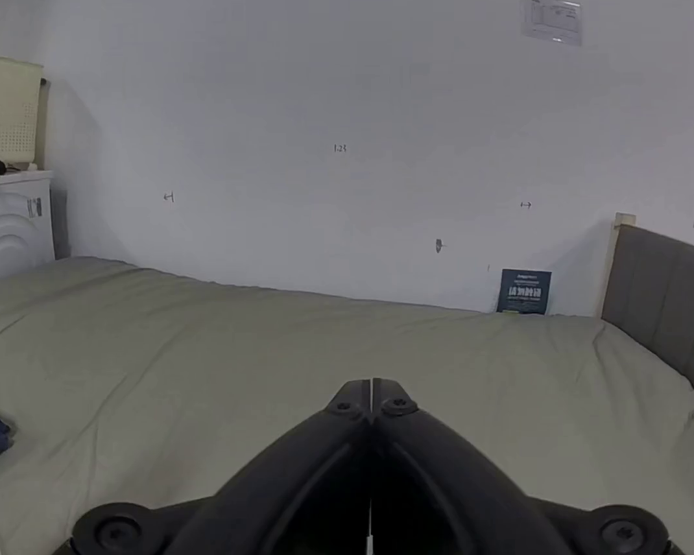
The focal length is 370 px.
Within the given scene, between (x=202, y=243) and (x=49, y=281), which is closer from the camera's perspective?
(x=49, y=281)

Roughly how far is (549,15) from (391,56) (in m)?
0.56

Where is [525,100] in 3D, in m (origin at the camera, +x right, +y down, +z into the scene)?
(0.559, -0.544, 0.972)

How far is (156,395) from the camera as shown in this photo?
0.59m

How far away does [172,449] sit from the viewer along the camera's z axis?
18.90 inches

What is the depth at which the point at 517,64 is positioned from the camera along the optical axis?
94.1 cm

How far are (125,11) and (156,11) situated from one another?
0.626 ft

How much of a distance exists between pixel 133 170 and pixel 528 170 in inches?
56.81

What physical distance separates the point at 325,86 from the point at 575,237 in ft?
3.17

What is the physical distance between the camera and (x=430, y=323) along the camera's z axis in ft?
3.22

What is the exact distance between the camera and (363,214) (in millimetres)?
1162

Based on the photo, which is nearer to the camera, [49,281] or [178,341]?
[178,341]

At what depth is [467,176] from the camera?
107.5 centimetres

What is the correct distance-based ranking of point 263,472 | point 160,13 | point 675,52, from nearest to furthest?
point 263,472 < point 675,52 < point 160,13

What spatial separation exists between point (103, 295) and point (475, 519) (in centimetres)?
118.3

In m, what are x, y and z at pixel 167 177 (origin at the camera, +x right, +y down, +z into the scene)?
(-0.675, -0.352, 1.241)

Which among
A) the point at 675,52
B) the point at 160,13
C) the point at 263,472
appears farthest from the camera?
the point at 160,13

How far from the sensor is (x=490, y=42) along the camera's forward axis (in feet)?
3.07

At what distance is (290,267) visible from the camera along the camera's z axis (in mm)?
1250

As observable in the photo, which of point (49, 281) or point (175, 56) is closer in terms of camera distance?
point (49, 281)

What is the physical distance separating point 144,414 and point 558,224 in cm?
122.1

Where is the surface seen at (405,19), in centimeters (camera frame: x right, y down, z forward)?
(17.5, -80.8, 95.8)

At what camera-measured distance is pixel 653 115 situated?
0.88 metres
